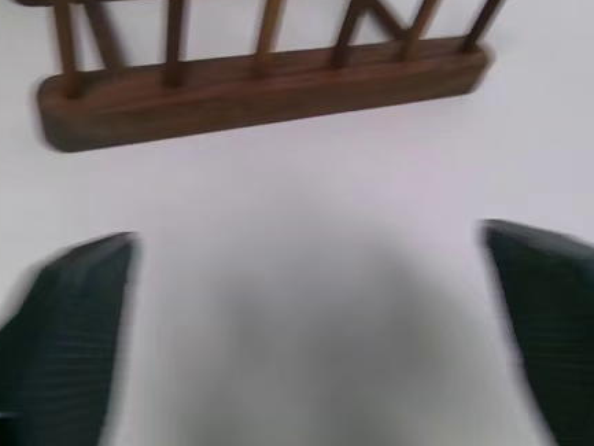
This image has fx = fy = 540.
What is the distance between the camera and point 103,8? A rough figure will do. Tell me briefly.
Roughly 24 centimeters.
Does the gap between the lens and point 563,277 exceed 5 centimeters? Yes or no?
yes
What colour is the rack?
Dark brown
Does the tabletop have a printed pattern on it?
No, the surface looks plain, with only soft shadows on it.
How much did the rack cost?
The photo doesn't show the rack's price, so I can't tell.
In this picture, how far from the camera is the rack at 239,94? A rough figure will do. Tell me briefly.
I'd say 21 centimeters.
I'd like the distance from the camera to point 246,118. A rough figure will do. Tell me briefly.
Estimated at 22 centimeters.
